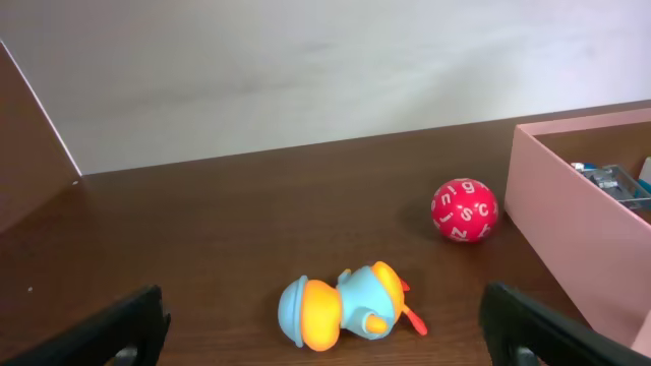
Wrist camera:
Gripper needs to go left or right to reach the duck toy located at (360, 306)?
right
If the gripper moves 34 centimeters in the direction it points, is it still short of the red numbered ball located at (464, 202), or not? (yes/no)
no
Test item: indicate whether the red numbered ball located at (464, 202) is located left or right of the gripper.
right
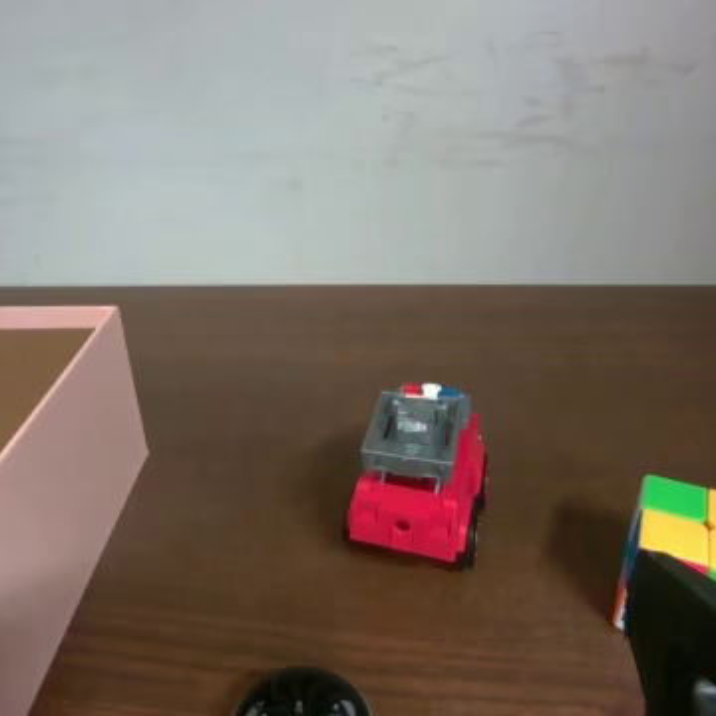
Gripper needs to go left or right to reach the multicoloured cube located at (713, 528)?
right
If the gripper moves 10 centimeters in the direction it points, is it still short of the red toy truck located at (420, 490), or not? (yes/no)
yes
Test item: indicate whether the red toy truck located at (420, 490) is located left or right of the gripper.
right
